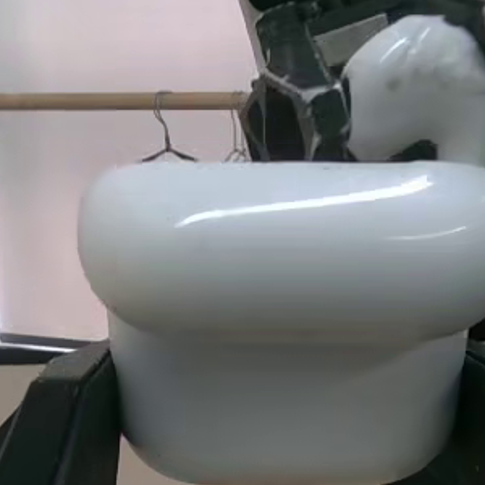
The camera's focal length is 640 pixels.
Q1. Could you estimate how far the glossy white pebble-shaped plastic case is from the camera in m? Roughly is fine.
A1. It's about 0.07m away.

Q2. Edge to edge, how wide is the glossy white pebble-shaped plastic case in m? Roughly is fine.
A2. Looks like 0.05m.

